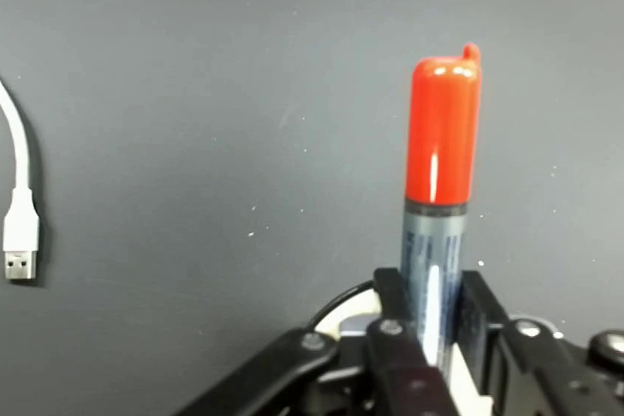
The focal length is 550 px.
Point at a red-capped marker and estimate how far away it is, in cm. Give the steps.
Location: (447, 76)
Endpoints: (405, 206), (465, 211)
Size in the image = sqrt((465 - 405)**2 + (211 - 206)**2) = 60 px
True size ~ 1.6 cm
Depth = focal length * true size / size in the image = 550 * 1.6 / 60 = 14.7 cm
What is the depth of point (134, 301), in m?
0.249
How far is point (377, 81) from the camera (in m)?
0.299
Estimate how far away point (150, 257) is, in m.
0.255
